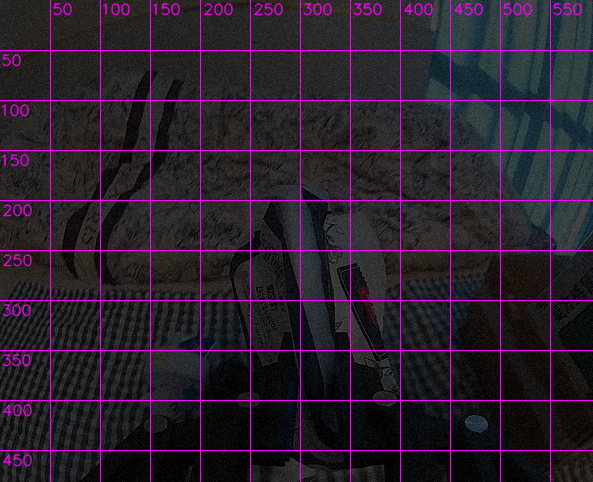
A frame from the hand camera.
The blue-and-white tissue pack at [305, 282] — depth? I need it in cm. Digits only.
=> 11
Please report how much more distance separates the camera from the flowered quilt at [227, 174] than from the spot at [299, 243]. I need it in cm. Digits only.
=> 59
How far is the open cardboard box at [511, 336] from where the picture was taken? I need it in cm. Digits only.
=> 28
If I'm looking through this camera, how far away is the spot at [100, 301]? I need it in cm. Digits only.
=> 45
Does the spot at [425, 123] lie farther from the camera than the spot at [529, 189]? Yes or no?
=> No.
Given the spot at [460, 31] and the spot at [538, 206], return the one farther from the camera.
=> spot at [538, 206]
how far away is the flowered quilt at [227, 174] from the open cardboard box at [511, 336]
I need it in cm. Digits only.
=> 65
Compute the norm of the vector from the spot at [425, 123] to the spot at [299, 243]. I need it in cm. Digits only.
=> 75
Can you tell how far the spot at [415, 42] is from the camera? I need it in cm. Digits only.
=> 98
